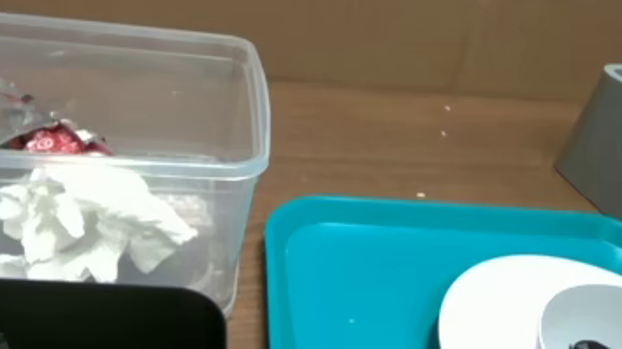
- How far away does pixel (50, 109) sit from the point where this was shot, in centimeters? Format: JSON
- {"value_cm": 41.4}
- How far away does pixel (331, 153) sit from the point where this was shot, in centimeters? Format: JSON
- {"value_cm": 50.5}
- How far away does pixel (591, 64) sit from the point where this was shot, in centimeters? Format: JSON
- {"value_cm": 67.9}
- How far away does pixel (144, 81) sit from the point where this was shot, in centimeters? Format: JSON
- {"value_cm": 41.1}
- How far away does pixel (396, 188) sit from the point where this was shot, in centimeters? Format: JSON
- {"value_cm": 47.2}
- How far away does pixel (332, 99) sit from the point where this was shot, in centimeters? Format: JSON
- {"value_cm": 60.6}
